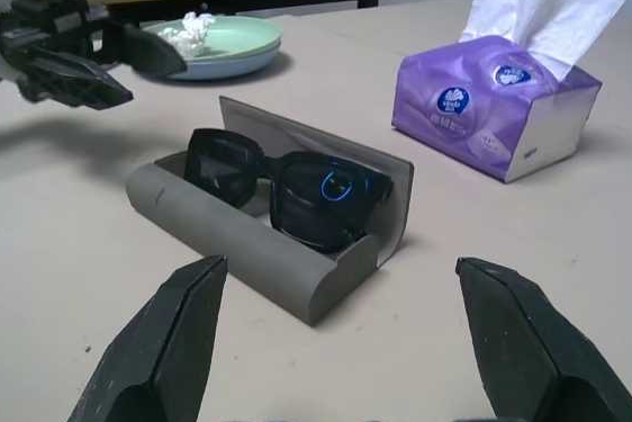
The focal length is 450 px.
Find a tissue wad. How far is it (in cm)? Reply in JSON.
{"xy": [477, 100], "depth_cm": 31.8}
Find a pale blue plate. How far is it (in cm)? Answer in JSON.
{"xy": [202, 70], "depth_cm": 47.7}
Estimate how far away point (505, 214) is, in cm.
29.0
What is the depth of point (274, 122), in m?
0.286
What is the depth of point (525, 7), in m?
0.321
